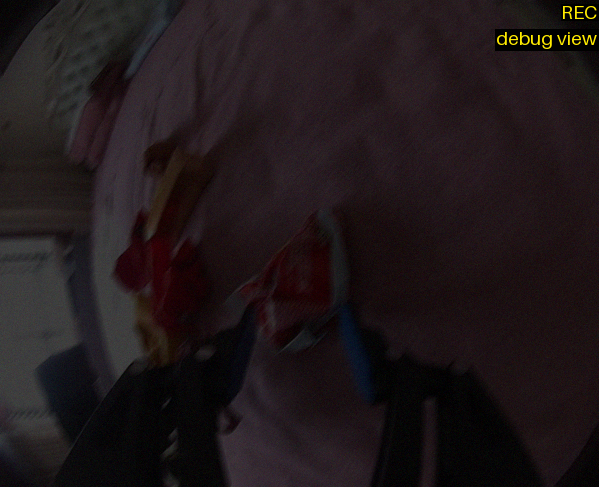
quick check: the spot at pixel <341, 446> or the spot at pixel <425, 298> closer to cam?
spot at pixel <425, 298>
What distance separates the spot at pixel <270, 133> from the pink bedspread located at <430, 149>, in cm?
12.0
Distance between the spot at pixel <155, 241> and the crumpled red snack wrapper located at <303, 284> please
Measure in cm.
17.5
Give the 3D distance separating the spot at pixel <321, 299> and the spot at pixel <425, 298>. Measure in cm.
5.8
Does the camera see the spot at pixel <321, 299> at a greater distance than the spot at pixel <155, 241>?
No
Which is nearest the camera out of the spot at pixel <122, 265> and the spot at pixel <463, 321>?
spot at pixel <463, 321>
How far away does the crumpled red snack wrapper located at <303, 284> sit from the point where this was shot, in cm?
12.3
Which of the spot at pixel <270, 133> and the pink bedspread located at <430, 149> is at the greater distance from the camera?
spot at pixel <270, 133>
